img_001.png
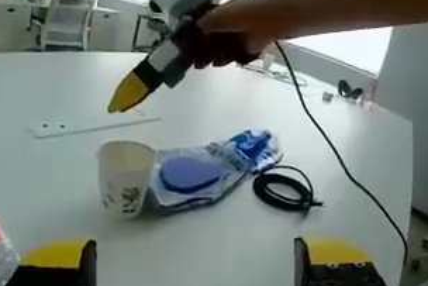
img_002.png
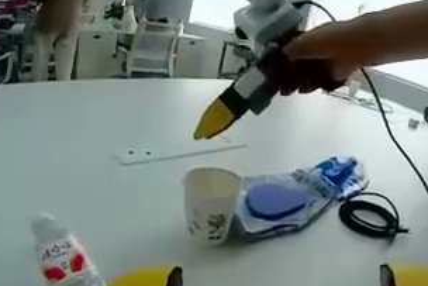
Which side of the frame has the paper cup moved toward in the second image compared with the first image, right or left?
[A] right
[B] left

A

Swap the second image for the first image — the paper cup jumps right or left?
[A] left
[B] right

A

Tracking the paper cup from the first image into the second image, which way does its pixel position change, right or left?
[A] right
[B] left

A

